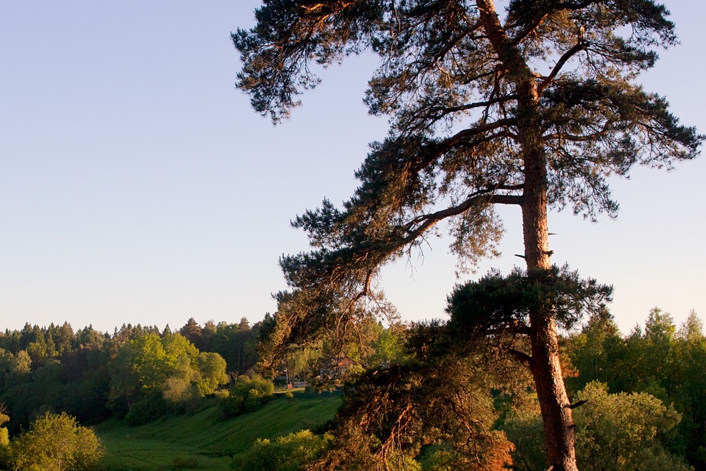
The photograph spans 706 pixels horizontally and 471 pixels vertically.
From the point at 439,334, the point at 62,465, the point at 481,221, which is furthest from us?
the point at 62,465

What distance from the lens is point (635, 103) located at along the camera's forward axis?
1281 cm

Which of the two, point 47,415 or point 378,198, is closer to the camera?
point 378,198

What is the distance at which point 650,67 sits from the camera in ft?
44.7

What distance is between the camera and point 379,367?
1271 centimetres

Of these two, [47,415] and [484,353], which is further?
[47,415]

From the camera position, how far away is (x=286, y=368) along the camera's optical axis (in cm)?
1388

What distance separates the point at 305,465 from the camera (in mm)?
13516

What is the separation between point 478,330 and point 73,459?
56997mm

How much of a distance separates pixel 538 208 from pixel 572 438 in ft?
11.6

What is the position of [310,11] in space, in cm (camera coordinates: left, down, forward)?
(75, -364, 1289)

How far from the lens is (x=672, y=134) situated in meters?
13.1

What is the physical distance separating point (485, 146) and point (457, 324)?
3.54 metres

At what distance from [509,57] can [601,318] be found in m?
4.37

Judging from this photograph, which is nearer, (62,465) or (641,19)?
(641,19)

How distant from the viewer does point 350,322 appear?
13389mm

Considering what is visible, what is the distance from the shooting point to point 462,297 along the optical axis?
38.4 ft

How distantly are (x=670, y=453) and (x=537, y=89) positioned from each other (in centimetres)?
3628

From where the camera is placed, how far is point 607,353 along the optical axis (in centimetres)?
6535

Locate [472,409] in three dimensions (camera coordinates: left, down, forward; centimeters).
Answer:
(-186, 287, 1332)

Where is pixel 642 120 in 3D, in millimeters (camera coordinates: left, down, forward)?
(-4172, -1690, 12913)

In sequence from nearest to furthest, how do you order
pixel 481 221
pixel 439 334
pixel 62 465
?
1. pixel 439 334
2. pixel 481 221
3. pixel 62 465

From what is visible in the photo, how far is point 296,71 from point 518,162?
4.02m
